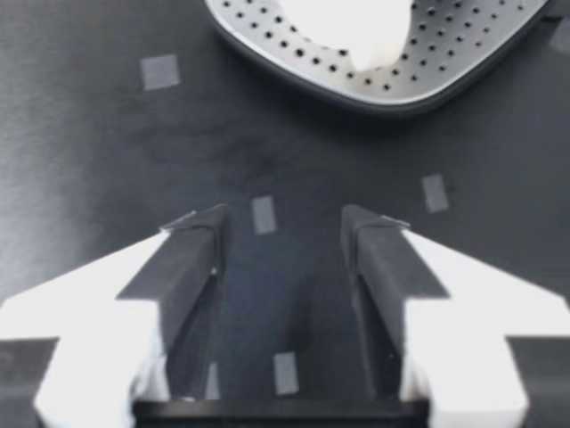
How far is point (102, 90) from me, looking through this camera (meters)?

0.312 m

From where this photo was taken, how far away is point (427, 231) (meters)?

0.289 m

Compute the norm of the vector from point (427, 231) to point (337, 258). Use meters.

0.048 m

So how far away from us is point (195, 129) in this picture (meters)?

0.305 m

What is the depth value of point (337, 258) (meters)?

0.289 m

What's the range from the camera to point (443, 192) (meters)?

0.292 m

